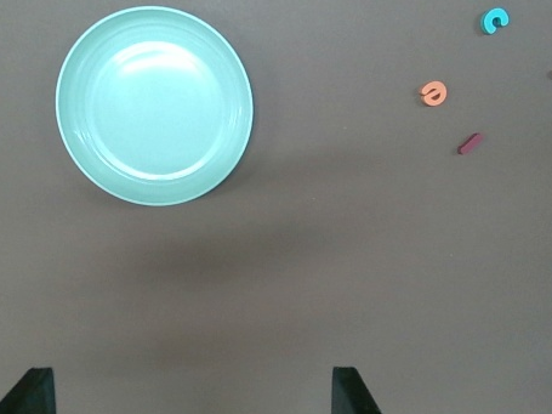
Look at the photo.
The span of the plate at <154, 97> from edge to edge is 19.7 cm.
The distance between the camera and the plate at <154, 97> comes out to 48.7 cm.
